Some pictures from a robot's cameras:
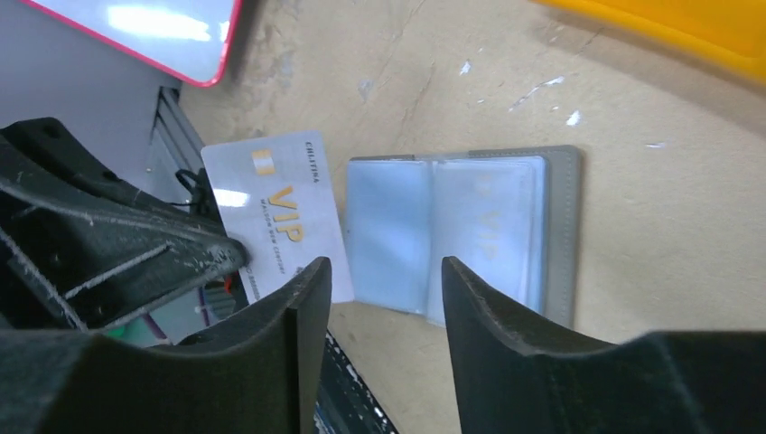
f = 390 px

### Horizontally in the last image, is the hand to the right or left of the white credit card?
right

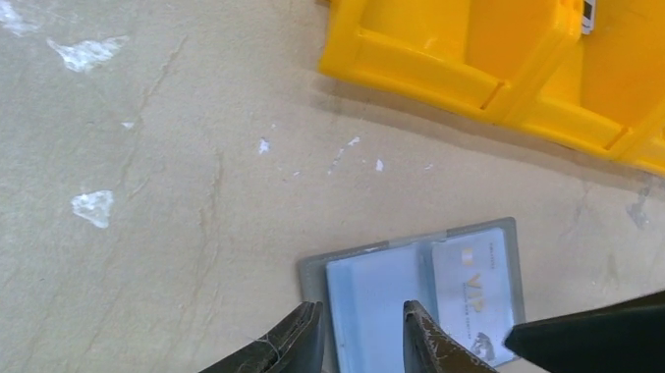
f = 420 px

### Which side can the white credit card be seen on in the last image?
right

